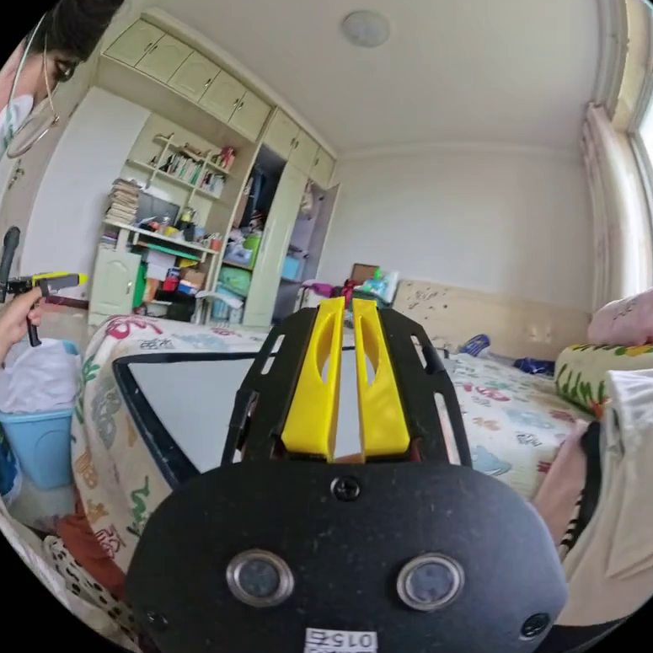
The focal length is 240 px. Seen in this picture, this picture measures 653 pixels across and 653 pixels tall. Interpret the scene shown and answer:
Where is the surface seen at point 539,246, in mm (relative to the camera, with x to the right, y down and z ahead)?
(2625, -947, 2099)

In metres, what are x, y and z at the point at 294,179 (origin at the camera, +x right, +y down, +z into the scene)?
(-0.585, -2.443, 3.531)

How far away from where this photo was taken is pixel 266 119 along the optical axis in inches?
111.47

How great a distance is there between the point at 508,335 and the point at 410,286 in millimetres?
1438

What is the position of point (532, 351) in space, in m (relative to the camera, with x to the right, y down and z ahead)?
(2.363, 0.347, 2.114)

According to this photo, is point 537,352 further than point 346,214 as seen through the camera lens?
No

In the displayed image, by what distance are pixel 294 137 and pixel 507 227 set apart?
3.597 m

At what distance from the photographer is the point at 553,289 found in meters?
2.012

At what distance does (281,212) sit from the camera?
3560mm

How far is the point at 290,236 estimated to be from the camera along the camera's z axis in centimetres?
382.1

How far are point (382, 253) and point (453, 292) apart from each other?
3.971 ft

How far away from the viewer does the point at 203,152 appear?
2.852 m

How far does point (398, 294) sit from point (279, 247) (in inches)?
79.47

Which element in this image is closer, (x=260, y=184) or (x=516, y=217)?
(x=516, y=217)

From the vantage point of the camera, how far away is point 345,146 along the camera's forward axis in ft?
11.985

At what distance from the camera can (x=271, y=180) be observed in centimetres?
346.6

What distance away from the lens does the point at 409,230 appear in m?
3.151

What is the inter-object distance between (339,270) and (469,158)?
108.76 inches

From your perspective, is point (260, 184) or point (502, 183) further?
point (260, 184)

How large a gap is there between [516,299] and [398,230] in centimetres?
192.5

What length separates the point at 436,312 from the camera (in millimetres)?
2849
